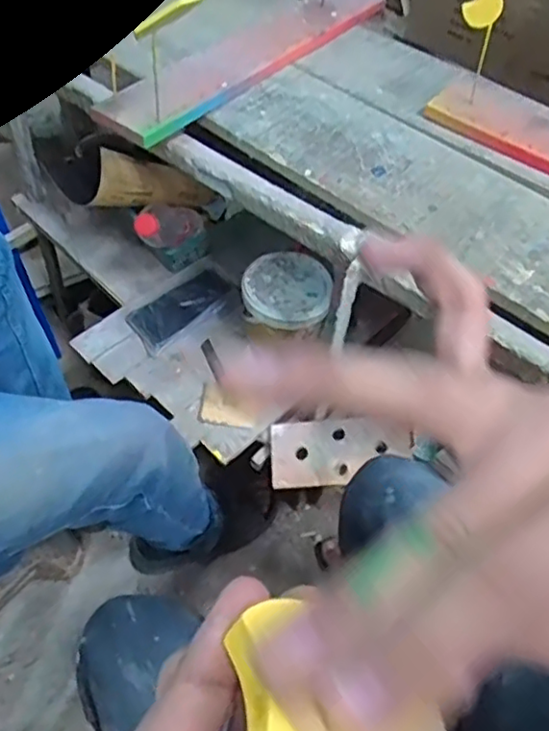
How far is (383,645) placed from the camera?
0.432ft

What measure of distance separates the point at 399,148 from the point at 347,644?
0.737 meters

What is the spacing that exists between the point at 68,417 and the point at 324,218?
0.352 m

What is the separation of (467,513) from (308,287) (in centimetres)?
79.1

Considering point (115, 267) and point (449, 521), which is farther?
point (115, 267)

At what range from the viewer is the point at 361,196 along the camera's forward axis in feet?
2.372

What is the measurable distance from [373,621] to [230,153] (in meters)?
0.732

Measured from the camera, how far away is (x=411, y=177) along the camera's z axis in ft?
2.455

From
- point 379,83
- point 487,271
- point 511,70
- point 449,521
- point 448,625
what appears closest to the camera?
point 448,625

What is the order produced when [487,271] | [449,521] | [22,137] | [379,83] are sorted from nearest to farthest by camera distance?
[449,521]
[487,271]
[379,83]
[22,137]

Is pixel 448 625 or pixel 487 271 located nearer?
pixel 448 625

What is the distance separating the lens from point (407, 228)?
2.277 feet

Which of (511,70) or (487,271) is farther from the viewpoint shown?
(511,70)

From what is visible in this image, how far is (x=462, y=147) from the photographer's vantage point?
2.604 ft

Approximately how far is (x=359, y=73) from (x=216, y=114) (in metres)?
0.230

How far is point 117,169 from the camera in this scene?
3.165 feet

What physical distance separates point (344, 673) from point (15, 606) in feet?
3.513

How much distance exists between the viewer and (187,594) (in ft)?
3.474

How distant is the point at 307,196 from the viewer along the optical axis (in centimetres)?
74.9

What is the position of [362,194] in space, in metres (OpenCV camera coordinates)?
(0.100, -0.194, 0.725)

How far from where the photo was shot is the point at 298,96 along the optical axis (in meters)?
0.838

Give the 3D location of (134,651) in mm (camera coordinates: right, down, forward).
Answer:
(-111, 227, 514)

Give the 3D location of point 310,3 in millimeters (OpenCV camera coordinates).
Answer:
(54, -549, 964)
